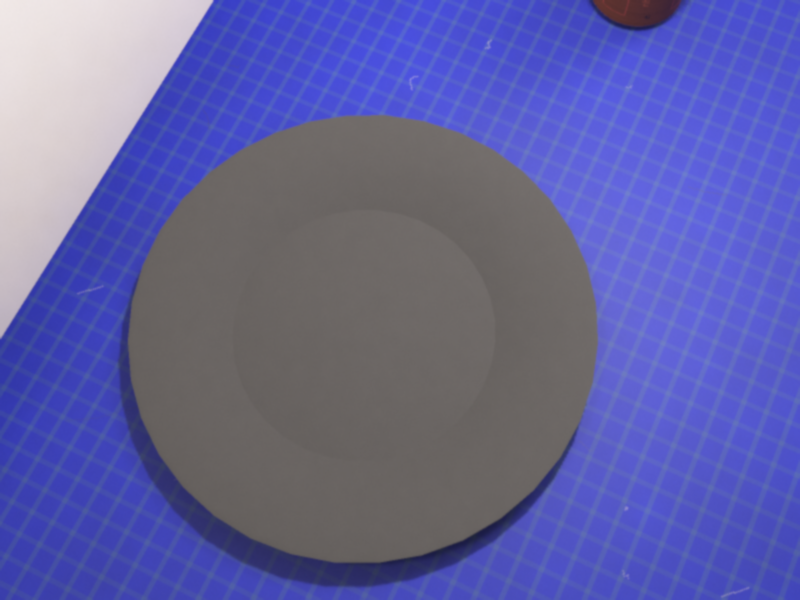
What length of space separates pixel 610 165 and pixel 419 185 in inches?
4.11

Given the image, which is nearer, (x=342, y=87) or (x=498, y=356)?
(x=498, y=356)

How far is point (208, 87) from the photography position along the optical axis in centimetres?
58.1

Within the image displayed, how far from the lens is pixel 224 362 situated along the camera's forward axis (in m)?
0.521

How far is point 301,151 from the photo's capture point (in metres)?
0.550

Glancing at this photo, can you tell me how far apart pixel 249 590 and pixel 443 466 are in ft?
0.356

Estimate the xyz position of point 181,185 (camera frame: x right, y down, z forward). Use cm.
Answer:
(-11.8, -6.2, 56.1)

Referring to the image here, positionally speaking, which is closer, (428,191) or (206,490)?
(206,490)

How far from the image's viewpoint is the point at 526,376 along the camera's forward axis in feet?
1.673

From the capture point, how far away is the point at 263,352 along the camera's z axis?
524 mm

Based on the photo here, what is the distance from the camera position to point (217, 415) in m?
0.508

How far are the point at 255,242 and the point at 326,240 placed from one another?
37mm

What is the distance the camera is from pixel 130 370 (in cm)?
51.0

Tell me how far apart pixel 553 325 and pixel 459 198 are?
0.277 ft

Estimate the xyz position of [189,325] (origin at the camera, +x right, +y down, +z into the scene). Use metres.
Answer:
(-0.106, 0.013, 0.523)

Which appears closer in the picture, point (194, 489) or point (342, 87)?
point (194, 489)

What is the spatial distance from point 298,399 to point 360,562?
0.287ft

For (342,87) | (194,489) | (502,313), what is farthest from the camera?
(342,87)

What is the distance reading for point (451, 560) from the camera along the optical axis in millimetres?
492

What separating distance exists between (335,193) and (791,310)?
0.796ft

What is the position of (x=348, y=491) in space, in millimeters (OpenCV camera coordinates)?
(-25, 91, 494)

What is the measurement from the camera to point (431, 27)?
23.23 inches

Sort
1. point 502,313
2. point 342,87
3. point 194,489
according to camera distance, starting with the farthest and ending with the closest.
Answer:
point 342,87, point 502,313, point 194,489
